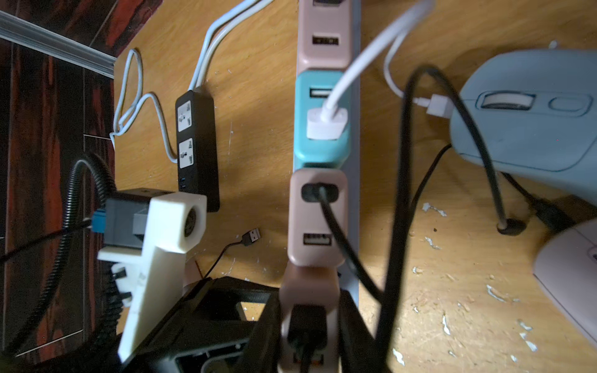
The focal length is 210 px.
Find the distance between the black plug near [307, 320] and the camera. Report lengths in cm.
6.9
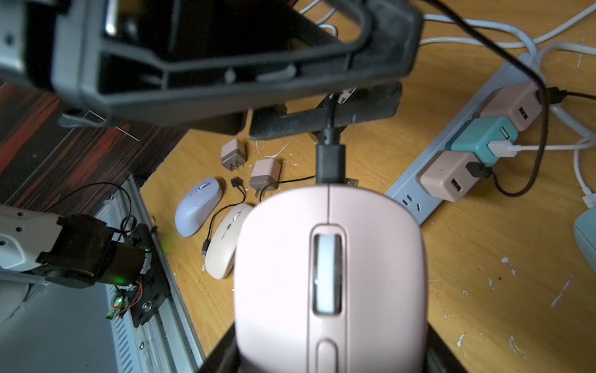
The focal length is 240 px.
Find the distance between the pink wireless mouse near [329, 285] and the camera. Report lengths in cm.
6.4
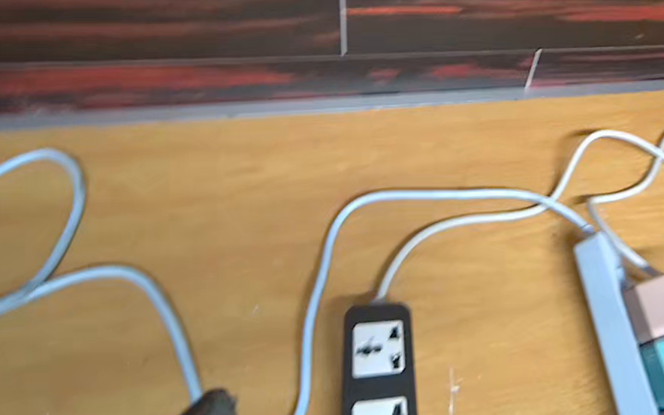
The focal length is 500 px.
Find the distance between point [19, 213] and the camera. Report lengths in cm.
48.9
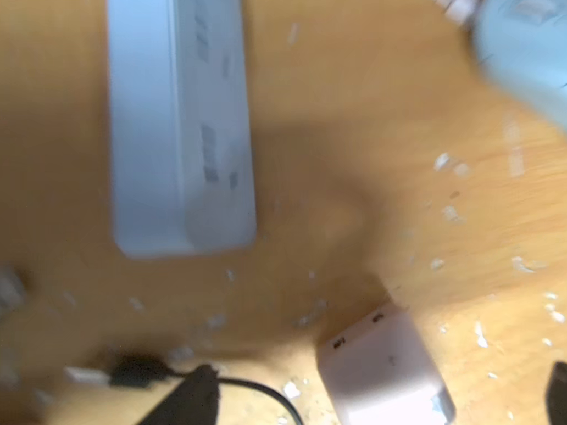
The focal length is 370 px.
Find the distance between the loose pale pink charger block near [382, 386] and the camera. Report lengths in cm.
13.5
